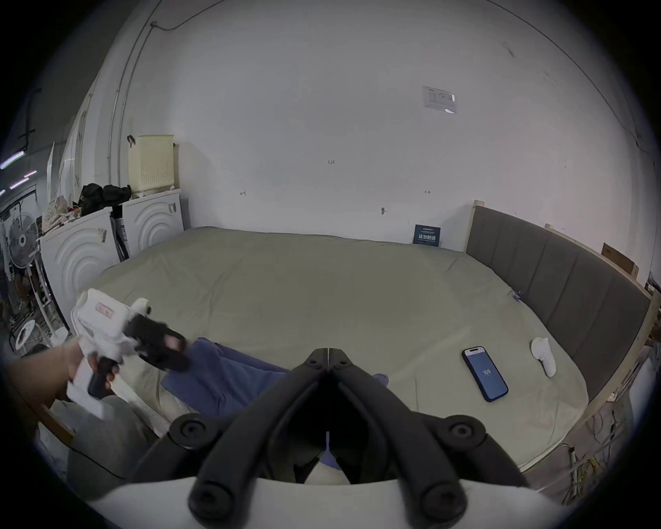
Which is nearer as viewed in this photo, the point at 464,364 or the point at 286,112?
the point at 464,364

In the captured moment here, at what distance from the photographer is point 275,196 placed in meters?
1.241

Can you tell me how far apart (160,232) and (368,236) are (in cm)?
152.0

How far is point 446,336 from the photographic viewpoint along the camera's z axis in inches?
16.69

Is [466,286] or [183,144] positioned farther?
[183,144]

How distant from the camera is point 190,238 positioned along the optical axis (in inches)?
42.33

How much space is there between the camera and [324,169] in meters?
1.123

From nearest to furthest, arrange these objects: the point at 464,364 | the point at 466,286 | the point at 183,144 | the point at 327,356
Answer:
1. the point at 327,356
2. the point at 464,364
3. the point at 466,286
4. the point at 183,144

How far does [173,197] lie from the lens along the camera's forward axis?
116.7 cm

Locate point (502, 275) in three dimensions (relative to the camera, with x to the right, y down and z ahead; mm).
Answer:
(760, 46, 645)

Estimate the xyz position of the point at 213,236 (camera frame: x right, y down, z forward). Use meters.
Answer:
(-0.764, -0.186, 1.122)

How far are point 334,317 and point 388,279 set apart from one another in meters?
0.300

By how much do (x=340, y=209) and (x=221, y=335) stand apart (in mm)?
1009

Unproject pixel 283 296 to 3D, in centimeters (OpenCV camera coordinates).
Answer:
(-14.0, 9.5, 57.2)

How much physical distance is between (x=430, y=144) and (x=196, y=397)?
1448mm

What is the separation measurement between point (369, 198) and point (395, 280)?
65.4 centimetres

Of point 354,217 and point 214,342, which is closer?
point 214,342

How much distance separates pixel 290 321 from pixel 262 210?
1.043m

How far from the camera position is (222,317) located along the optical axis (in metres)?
0.463

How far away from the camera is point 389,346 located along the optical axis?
0.411 m

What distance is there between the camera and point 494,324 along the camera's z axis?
42.8 cm

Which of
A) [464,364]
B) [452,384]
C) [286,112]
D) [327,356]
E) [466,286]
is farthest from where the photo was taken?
[286,112]

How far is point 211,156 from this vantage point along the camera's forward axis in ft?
3.898
